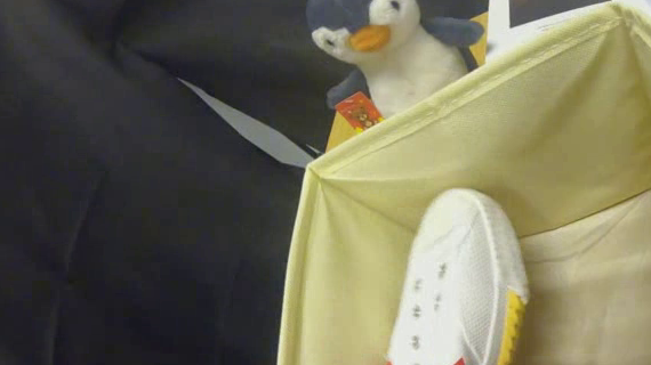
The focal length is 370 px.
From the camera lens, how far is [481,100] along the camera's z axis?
0.522 feet

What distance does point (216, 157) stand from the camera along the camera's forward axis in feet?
2.749

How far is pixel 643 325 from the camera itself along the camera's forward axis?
144mm

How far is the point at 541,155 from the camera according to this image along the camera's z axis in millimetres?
176

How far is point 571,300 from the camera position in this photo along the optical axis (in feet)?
0.627

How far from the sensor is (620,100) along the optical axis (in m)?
0.134

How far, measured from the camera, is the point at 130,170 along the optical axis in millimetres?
703

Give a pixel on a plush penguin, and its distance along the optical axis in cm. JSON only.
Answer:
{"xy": [386, 39], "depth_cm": 31.2}

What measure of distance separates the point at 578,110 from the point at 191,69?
0.888 meters

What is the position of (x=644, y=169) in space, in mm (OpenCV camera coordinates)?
(182, -16, 161)

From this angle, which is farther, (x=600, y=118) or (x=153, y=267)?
(x=153, y=267)

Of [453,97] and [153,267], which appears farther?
[153,267]

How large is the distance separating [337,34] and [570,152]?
0.236 meters

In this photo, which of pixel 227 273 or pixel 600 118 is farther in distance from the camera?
pixel 227 273

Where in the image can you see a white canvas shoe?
[455,297]

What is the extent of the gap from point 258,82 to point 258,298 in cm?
55.5

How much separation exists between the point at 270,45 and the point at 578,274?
76.2cm

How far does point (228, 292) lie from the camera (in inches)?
28.72

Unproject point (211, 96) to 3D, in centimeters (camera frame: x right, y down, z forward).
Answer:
(-30.8, -25.7, 93.1)
